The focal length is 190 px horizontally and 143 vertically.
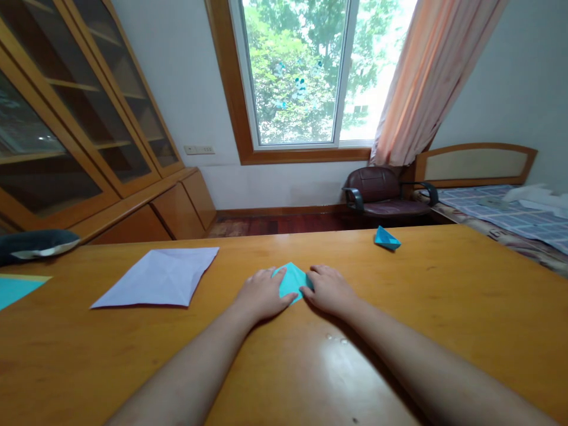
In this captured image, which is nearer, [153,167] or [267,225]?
[153,167]

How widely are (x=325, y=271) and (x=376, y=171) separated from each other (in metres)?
1.602

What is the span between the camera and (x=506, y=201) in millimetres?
1319

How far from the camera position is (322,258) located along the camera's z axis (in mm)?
510

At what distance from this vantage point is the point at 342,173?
5.877ft

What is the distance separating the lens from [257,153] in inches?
63.85

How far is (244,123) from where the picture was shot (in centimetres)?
145.9

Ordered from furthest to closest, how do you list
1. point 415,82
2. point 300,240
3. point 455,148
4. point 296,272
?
point 455,148 > point 415,82 > point 300,240 > point 296,272

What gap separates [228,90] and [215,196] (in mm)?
1196

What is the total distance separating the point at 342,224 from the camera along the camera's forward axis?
175.3cm

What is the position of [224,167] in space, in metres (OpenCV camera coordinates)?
(-0.547, -0.562, 1.722)

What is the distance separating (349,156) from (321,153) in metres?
0.283

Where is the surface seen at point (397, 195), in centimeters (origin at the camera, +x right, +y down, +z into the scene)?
(104.4, -21.7, 167.3)

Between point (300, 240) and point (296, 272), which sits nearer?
point (296, 272)

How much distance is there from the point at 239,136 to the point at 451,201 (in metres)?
1.817

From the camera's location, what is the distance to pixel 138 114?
1325 millimetres

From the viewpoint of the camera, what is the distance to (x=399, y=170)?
1.655m

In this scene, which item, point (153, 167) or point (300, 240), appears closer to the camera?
point (300, 240)

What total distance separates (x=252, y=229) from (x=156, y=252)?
1277mm

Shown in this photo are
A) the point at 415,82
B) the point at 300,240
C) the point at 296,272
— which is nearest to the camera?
the point at 296,272

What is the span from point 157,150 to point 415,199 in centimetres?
226.9

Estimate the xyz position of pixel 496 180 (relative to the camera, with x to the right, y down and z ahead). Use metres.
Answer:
(1.926, -0.392, 1.627)

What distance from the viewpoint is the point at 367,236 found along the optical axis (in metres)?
0.582
